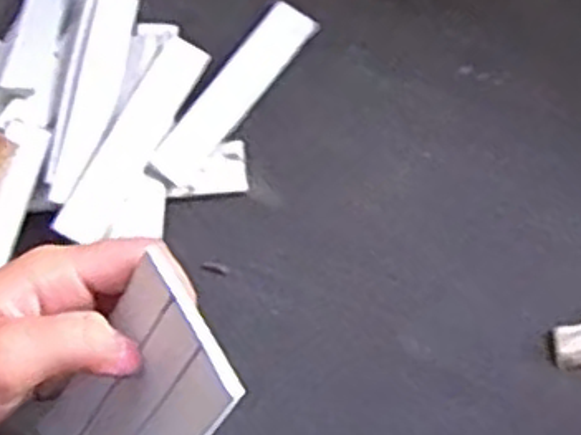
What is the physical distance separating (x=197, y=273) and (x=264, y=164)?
60 mm

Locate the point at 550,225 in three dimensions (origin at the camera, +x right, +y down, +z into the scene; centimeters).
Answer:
(11.5, 0.3, 44.1)

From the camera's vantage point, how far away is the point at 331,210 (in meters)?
0.433

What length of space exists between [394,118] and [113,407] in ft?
0.646

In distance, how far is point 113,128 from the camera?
413 mm

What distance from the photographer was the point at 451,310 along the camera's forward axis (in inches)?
16.88

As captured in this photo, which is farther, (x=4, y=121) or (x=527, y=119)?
(x=527, y=119)

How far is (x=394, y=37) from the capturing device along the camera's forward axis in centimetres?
46.0

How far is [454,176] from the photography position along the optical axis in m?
0.443

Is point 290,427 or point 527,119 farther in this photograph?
point 527,119

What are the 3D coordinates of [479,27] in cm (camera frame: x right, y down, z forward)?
(9.1, -9.3, 46.6)

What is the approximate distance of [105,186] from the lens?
1.333 ft

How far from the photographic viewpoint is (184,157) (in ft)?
1.390

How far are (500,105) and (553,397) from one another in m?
0.134

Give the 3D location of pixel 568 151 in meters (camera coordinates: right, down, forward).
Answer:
(0.127, -0.031, 0.451)

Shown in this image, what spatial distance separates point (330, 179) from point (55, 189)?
0.126 metres

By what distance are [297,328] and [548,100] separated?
0.162 metres

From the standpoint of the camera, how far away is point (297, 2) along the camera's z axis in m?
0.458

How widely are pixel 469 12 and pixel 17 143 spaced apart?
228mm

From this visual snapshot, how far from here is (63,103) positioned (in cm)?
41.3
